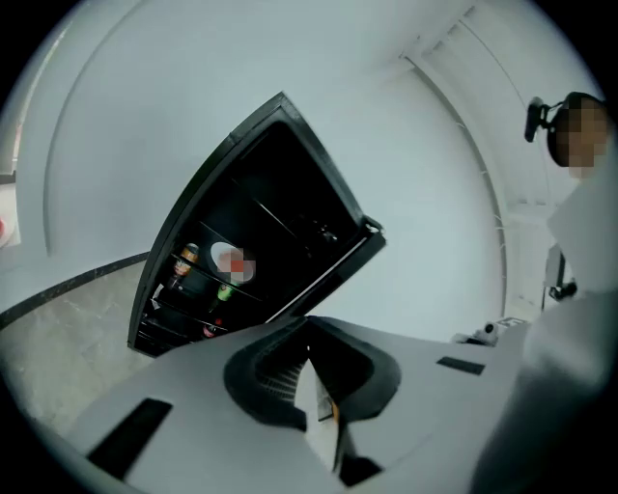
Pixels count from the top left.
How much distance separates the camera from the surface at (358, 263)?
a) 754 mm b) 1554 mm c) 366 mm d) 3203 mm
c
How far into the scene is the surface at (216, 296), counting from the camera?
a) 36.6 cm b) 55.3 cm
b
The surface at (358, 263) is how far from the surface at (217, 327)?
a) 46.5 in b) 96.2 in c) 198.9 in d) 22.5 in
d
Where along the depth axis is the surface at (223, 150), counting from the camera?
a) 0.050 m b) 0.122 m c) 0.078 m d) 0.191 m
d
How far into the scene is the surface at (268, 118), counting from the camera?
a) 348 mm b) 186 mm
b
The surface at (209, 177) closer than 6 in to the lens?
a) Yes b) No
b
